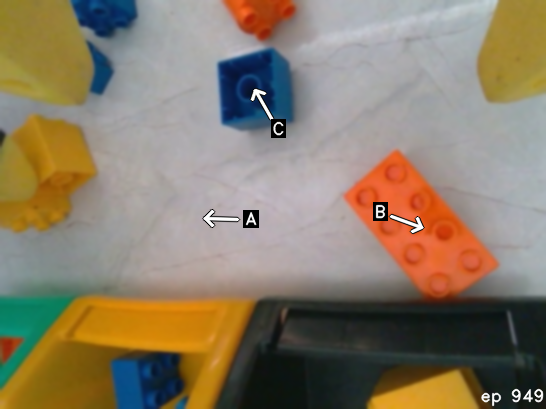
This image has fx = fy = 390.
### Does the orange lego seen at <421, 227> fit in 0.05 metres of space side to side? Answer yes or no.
Yes

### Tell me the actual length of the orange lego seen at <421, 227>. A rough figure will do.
0.06 metres

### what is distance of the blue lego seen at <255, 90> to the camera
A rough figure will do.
0.19 metres

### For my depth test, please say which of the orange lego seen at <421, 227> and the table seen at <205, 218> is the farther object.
The table

